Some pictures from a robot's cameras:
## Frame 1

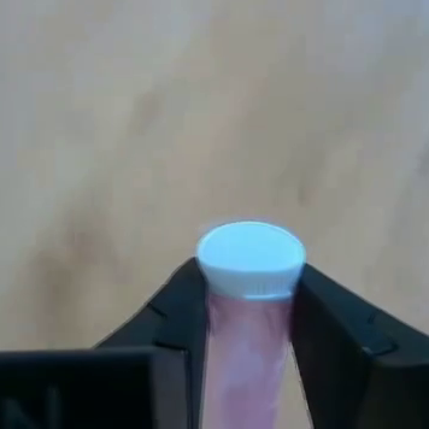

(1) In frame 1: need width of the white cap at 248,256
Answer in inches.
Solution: 1.0 in.
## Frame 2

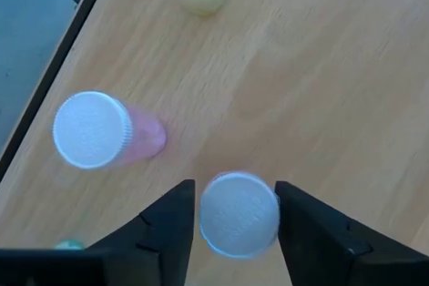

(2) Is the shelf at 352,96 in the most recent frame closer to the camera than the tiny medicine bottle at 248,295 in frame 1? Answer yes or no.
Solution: No.
